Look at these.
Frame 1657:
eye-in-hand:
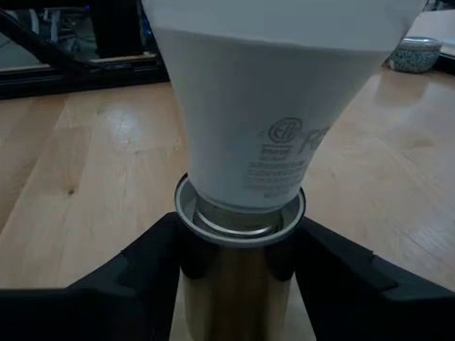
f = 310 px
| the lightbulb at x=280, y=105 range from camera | 6.0 cm |
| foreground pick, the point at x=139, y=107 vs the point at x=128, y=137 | The point at x=128, y=137 |
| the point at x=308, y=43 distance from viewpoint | 5.3 cm |
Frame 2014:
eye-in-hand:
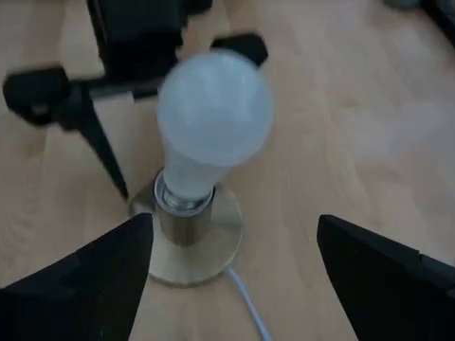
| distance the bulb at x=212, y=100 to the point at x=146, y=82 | 11.3 cm |
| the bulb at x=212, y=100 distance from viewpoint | 13.6 cm |
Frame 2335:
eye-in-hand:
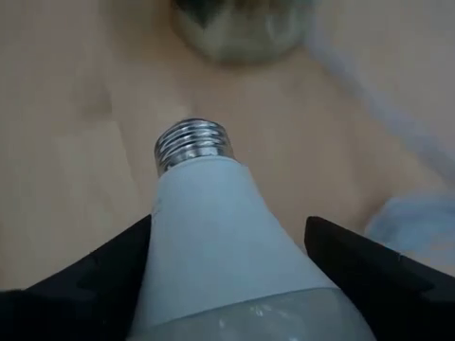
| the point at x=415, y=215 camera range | 19.1 cm |
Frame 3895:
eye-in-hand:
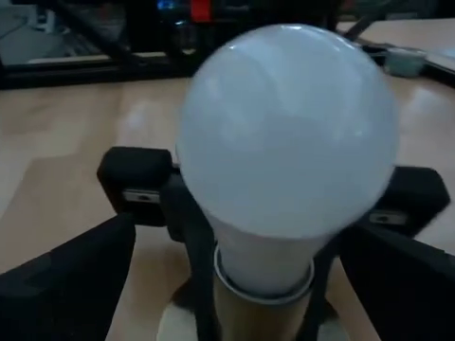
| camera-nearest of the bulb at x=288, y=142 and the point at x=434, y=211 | The bulb at x=288, y=142 |
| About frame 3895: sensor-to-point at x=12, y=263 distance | 20.5 cm |
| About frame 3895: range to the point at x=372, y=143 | 7.0 cm |
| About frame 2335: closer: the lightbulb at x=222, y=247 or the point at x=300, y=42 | The lightbulb at x=222, y=247 |
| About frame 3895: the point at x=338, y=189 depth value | 7.0 cm |
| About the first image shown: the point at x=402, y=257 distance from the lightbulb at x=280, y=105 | 15.5 cm |
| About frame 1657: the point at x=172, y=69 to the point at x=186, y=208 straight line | 4.0 cm |
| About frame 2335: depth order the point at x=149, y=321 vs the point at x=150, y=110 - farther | The point at x=150, y=110 |
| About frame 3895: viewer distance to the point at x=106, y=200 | 26.4 cm |
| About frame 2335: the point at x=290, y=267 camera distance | 6.5 cm |
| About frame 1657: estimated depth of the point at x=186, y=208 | 8.8 cm |
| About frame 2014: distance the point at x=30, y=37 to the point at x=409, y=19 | 51.7 cm |
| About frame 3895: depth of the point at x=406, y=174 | 17.5 cm |
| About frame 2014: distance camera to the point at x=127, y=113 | 32.1 cm |
